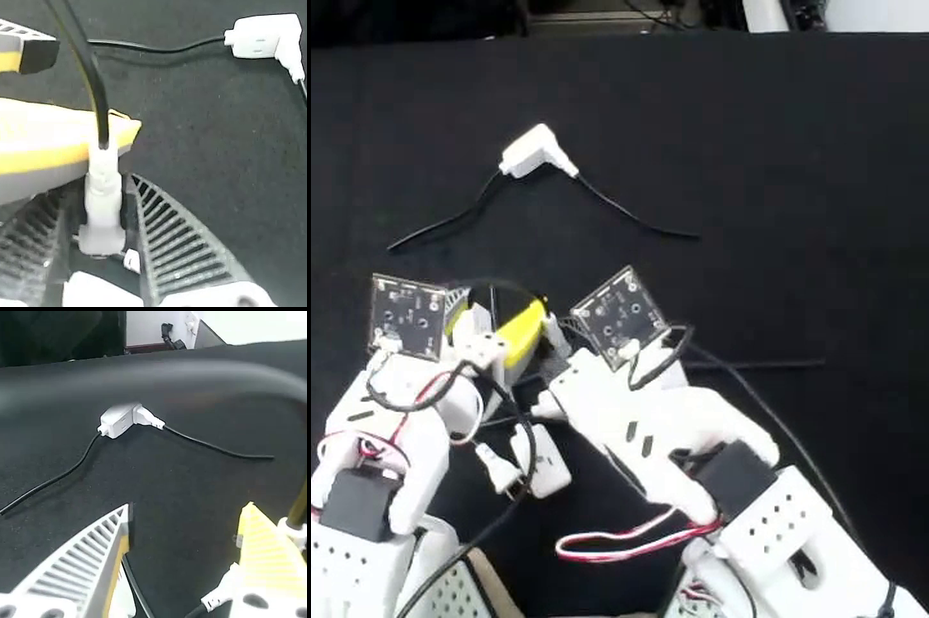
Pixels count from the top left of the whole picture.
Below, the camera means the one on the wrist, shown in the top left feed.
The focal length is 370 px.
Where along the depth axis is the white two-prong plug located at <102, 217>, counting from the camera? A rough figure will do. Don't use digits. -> Twelve centimetres.
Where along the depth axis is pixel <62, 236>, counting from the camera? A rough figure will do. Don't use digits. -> Ten centimetres.
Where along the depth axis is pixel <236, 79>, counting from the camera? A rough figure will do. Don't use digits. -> Thirty centimetres.
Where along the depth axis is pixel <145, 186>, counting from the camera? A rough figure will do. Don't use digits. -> Thirteen centimetres.
